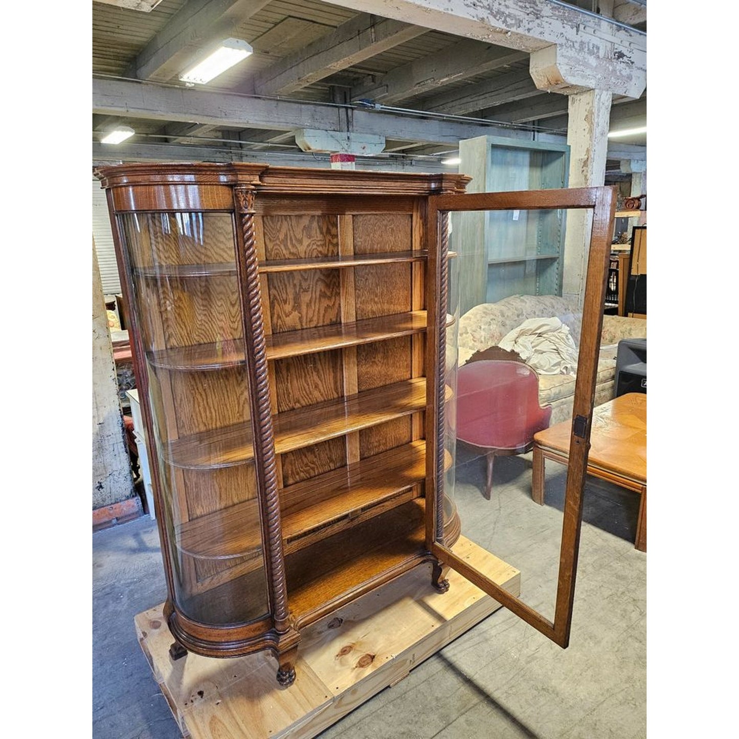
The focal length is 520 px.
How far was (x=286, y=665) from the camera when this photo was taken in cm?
162

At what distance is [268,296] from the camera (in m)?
1.71

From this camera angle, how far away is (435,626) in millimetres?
1869

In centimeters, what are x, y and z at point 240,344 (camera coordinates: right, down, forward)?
(-36, -7, 147)

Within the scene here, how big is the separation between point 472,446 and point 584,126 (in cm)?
259

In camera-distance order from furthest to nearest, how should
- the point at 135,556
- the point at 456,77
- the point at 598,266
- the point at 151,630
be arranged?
the point at 456,77 → the point at 135,556 → the point at 151,630 → the point at 598,266

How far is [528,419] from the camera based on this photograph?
2613 millimetres

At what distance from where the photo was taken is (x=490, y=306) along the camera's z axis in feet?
10.8

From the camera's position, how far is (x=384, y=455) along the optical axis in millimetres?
2119

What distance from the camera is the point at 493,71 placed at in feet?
17.0

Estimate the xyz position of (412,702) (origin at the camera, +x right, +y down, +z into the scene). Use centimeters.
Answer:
(14, 109, 171)

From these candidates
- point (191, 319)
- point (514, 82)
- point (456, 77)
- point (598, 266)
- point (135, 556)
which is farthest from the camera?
point (514, 82)

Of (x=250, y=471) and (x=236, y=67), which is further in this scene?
(x=236, y=67)

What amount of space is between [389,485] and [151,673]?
1.07m

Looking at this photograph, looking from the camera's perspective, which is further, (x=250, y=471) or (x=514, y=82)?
(x=514, y=82)

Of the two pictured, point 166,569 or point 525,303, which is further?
point 525,303

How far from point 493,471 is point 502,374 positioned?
0.67 meters

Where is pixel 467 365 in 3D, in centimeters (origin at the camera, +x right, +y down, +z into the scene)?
(45, -2, 239)

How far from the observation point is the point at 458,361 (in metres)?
2.19

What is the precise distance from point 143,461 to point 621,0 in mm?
4223

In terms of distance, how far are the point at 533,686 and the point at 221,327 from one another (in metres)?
1.56

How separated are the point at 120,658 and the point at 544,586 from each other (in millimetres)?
1542

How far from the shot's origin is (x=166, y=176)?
50.5 inches
